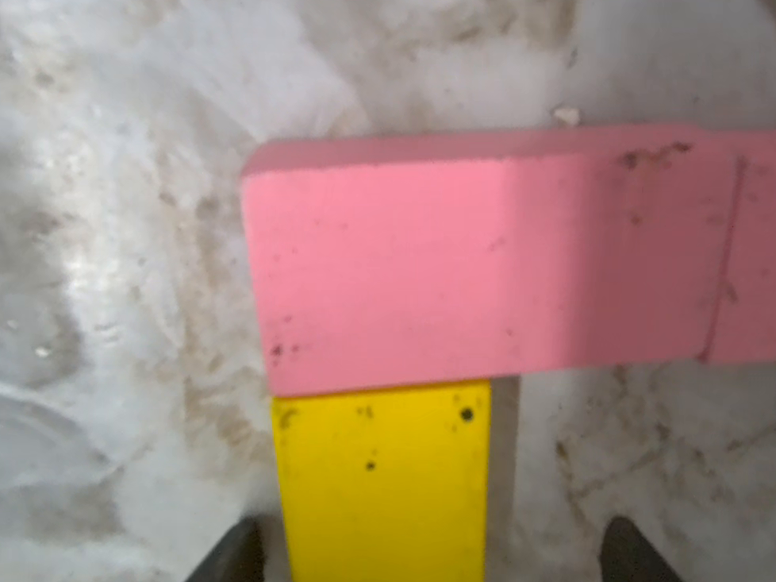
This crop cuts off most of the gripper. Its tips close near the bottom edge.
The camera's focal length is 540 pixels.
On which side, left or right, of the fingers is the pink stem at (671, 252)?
right
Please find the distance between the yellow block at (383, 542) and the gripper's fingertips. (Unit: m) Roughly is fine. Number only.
0.02
